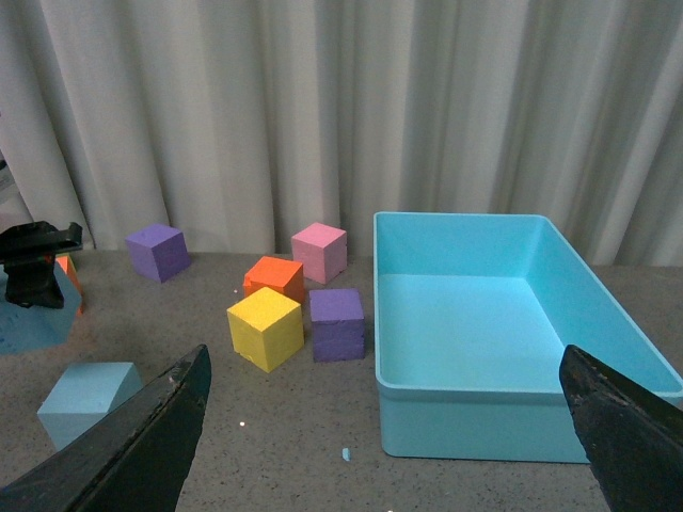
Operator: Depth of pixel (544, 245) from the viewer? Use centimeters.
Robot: Approximately 58 cm.
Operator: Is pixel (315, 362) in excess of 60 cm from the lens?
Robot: no
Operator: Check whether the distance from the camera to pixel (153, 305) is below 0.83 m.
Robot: yes
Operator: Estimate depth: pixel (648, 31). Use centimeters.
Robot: About 56 cm.
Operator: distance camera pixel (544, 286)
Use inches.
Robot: Roughly 22 in from the viewpoint.
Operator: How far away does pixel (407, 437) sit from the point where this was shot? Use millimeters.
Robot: Around 358 mm.
